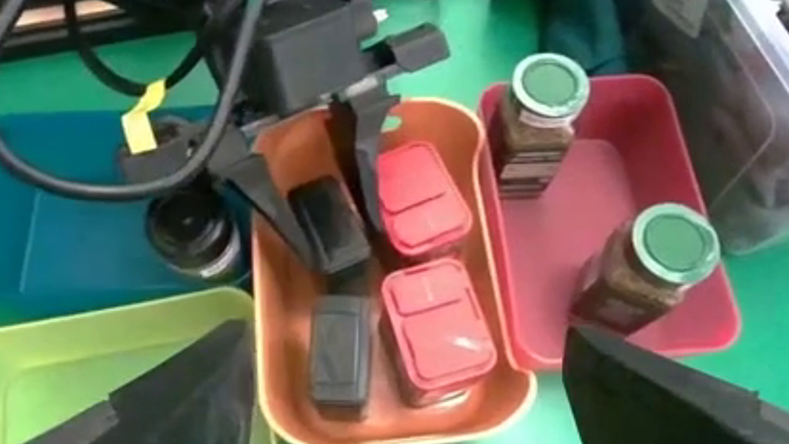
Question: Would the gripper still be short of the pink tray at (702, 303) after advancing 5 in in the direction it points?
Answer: Yes

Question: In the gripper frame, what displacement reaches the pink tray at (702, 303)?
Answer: 19.7 cm right, 10.8 cm down and 23.6 cm forward

